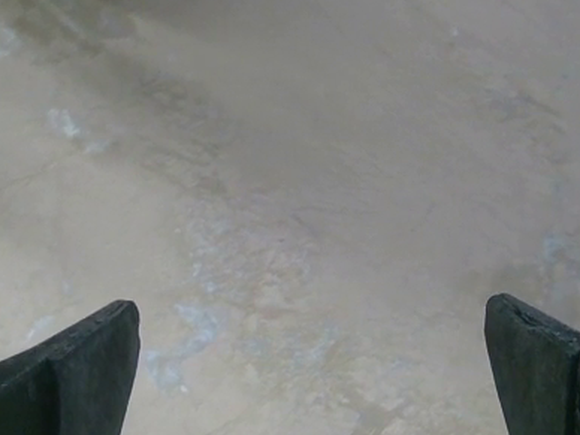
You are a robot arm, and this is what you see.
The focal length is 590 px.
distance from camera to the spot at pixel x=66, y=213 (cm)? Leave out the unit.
38.6

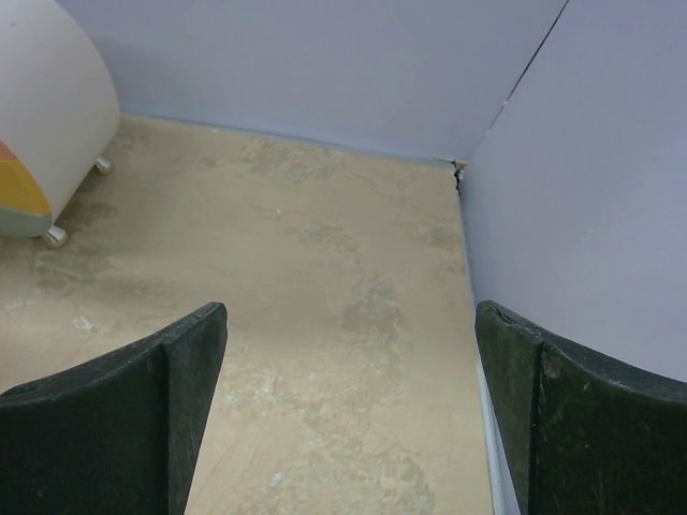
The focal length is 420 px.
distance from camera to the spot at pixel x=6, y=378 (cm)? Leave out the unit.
44.3

